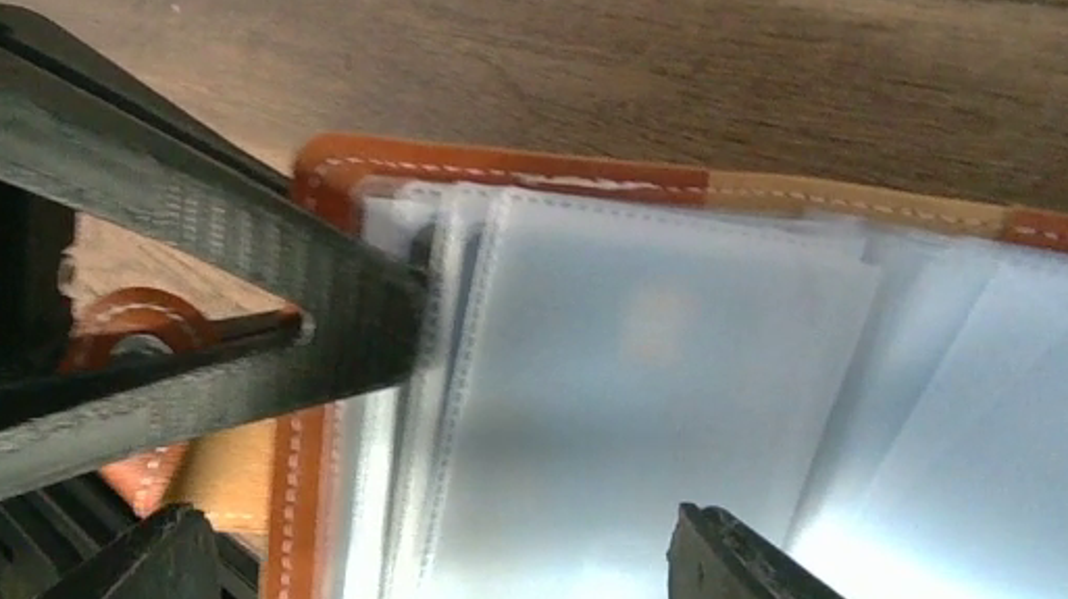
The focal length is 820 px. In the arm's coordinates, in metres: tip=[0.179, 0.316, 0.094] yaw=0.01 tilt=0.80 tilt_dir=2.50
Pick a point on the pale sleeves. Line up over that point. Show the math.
Pale sleeves: at (667, 387)
Going straight down, the gripper lands at: (566, 503)
Offset right in the picture ≈ 0.012 m
Offset up in the picture ≈ 0.017 m
Picture right, in the arm's axes = (cos(yaw), sin(yaw)) = (cos(0.01), sin(0.01)) = (1.000, 0.010)
Picture up, in the arm's axes = (-sin(yaw), cos(yaw)) = (-0.010, 1.000)
Move = offset right × picture right + offset up × picture up = 0.012 × (1.000, 0.010) + 0.017 × (-0.010, 1.000) = (0.012, 0.017) m
Target = tip + move = (0.179, 0.316) + (0.012, 0.017) = (0.191, 0.333) m
Length of the move = √(0.012² + 0.017²) = 0.021 m
Already lined up (within 0.02 m)? 0.021 ≥ 0.02, so no
